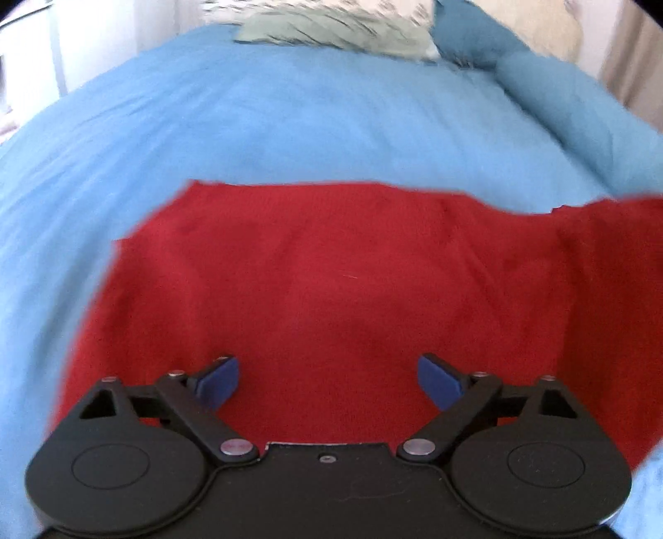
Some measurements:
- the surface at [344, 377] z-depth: 15.1 cm
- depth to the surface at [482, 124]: 44.1 cm
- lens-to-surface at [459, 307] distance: 18.3 cm
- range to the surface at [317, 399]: 14.2 cm
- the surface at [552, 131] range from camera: 52.8 cm
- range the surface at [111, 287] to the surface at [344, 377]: 14.9 cm
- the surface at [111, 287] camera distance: 15.5 cm
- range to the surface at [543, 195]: 31.8 cm
